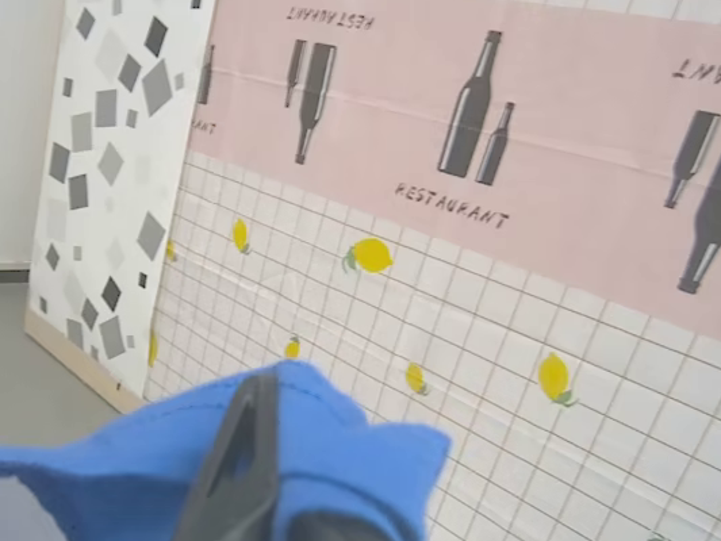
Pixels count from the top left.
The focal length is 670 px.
| point 171,176 camera distance | 50.4 inches |
| depth reading for point 525,432 | 34.8 inches |
| point 302,20 behind point 472,206 (depth) | 6.5 inches |
| depth to point 245,106 | 45.9 inches |
| point 693,419 camera depth | 30.5 inches |
| point 26,257 observed depth | 80.9 inches |
| point 245,106–point 525,432 distance | 27.5 inches |
